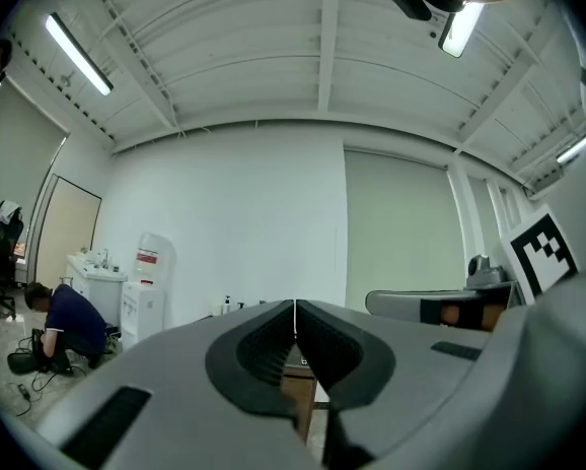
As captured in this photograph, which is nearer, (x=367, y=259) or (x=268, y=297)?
(x=268, y=297)

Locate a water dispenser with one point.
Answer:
(145, 281)

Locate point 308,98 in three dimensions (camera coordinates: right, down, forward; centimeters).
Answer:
(17.1, -149.6, 132.2)

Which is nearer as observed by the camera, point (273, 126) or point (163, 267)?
point (163, 267)

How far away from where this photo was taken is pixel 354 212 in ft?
4.61

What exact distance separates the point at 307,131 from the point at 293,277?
5.034 feet

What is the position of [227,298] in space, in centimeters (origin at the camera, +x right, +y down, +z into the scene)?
(-51.1, 50.5, 110.7)

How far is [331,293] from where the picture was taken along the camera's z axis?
1.09m

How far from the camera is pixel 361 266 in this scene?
50.17 inches

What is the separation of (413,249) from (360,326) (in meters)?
1.66

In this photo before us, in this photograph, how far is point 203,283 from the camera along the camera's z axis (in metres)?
1.18

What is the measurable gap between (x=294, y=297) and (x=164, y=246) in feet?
4.21

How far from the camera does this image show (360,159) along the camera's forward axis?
156.1 centimetres

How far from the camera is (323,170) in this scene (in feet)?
4.42

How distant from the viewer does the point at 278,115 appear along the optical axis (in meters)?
1.41

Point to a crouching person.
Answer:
[67, 322]

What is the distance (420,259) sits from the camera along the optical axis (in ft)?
4.07

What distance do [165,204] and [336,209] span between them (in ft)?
5.98
